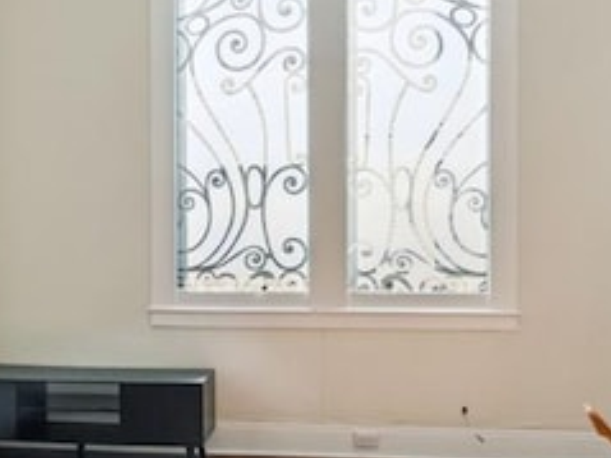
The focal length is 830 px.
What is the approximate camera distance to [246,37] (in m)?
4.43

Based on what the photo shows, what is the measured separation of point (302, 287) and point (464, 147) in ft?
3.53

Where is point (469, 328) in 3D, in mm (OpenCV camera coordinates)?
(805, 506, 4266)

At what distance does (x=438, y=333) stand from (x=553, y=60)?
1.45m

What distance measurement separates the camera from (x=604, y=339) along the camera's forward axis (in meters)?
4.23

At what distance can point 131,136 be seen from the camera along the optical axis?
174 inches

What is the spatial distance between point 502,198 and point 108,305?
2105mm

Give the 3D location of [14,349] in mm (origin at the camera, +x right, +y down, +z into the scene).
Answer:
(-1605, 661, 4400)

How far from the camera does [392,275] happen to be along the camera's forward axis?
4.34 meters

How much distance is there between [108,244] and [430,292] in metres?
1.71

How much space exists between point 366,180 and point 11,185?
1924mm

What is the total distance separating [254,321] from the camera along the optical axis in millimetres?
4327

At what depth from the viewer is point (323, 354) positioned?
14.1 ft

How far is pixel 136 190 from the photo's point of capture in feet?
14.4

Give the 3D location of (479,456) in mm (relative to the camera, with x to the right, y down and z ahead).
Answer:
(857, 1145, 4230)

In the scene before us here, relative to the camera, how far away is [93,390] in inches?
164

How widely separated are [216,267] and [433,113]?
136cm

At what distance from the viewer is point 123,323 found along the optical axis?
4.39 m
